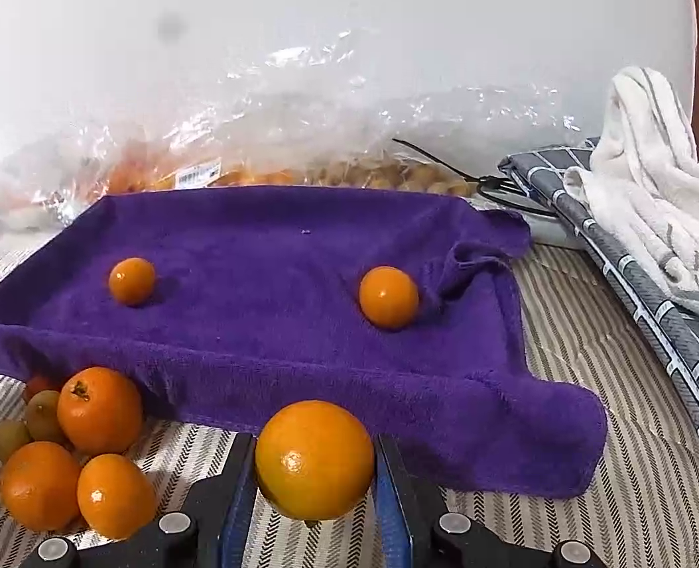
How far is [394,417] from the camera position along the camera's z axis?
0.148 metres

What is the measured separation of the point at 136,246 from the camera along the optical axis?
32.0cm

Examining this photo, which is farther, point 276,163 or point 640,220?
point 276,163

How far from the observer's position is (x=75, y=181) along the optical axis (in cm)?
38.2

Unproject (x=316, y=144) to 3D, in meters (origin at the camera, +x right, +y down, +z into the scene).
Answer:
(-0.030, -0.138, 0.387)

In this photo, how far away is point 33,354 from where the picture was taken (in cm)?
17.2

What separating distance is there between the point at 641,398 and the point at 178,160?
454mm

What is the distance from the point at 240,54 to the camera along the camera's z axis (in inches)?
16.53

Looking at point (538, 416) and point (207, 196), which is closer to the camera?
point (538, 416)

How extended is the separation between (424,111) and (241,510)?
0.344 meters

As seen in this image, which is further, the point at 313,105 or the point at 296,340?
the point at 313,105

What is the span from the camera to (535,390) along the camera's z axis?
14.2 cm

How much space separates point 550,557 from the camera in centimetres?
6.2

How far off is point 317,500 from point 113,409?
0.355ft

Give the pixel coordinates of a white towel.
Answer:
(672, 203)

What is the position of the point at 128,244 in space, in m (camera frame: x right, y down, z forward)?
(-0.193, -0.041, 0.324)

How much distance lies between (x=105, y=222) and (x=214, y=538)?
1.156 feet

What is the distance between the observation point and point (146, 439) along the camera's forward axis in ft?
0.537
